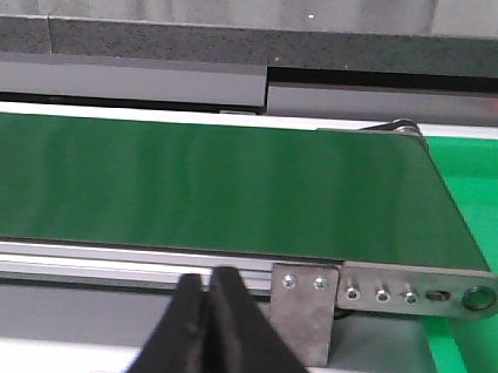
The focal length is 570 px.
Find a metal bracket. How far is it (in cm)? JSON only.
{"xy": [302, 290], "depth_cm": 29.2}
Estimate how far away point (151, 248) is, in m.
0.297
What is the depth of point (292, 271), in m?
0.288
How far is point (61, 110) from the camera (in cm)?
59.0
